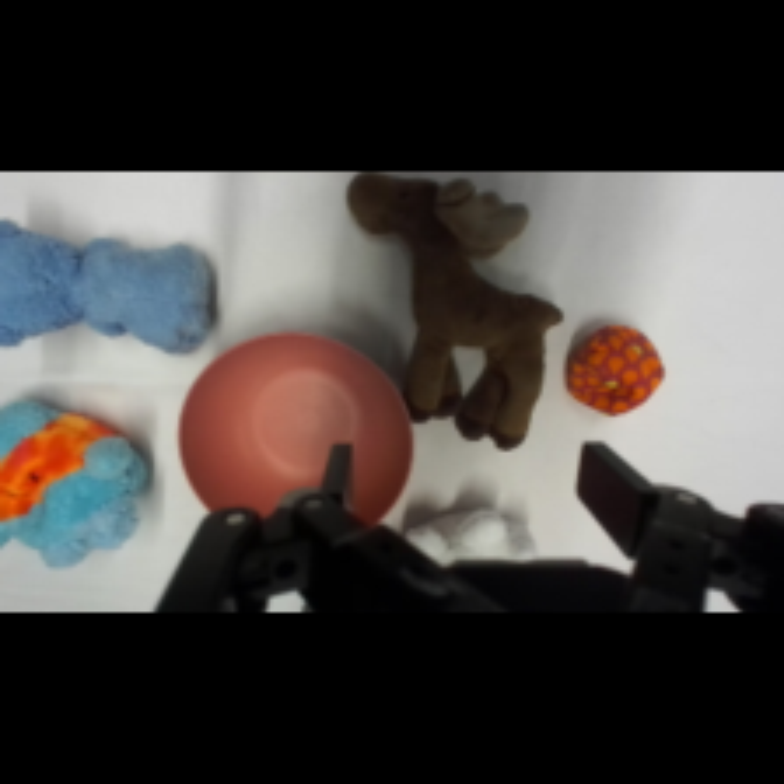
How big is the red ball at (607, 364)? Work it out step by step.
Actual size ≈ 6.1 cm
Endpoints: (584, 341), (643, 400)
Apparent size = √((643 - 584)² + (400 - 341)²) = 83 px
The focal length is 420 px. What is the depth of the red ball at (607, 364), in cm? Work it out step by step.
Depth = focal length · actual size / apparent size = 420 · 6.1 / 83 = 30.9 cm
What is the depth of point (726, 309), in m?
0.353
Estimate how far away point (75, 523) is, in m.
0.333
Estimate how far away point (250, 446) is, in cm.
37.2
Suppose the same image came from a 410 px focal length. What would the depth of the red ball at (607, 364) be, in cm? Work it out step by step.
Depth = focal length · actual size / apparent size = 410 · 6.1 / 83 = 30.1 cm
